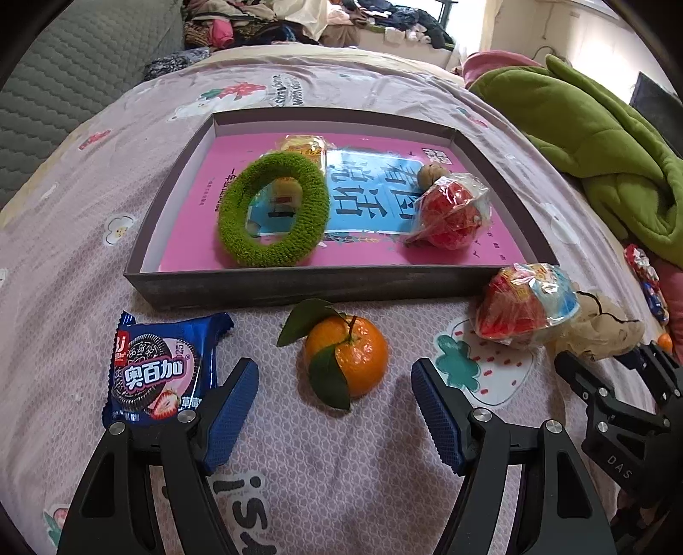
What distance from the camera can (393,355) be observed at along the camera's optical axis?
13.2 centimetres

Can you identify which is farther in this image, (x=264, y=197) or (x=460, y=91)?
(x=460, y=91)

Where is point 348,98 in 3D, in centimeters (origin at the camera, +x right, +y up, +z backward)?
(1.7, 30.9, -33.7)

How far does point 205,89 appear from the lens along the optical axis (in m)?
0.34

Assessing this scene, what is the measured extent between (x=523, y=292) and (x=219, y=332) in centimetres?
16.2

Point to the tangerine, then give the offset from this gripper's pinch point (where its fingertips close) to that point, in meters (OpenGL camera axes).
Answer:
[347, 357], offset (0.004, 0.009, 0.025)

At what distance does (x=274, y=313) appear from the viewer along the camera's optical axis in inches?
5.51

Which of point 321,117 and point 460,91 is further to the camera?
point 460,91

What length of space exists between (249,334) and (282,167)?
0.327 feet

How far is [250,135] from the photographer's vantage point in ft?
0.79

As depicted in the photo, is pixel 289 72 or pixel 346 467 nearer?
pixel 346 467

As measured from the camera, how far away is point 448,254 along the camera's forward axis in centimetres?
17.8

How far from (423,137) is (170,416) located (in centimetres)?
35.3

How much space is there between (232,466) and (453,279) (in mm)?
153

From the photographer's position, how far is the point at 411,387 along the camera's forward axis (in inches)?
4.82

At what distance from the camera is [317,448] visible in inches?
4.09

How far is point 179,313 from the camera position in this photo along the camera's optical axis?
0.438 ft

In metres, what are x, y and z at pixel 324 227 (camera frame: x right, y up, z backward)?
(-0.007, 0.037, -0.145)
